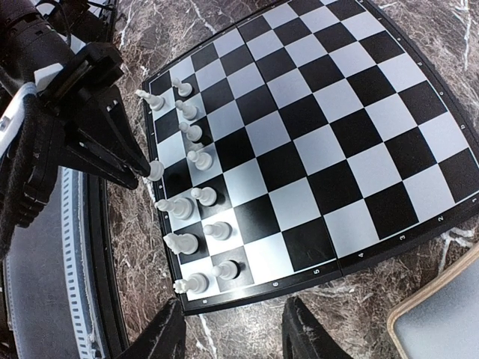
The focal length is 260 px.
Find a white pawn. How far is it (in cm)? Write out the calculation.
Location: (206, 196)
Edge pixels: (191, 196), (216, 196)
Span in pixels = 216 - 191 = 25 px
Real span: about 2.0 cm
Distance = focal length * real span / span in pixels = 260 * 2.0 / 25 = 20.8 cm
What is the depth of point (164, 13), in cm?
36.4
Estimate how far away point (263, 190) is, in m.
0.197
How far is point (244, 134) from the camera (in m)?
0.217
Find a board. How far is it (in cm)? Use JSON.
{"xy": [341, 145], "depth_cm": 17.7}
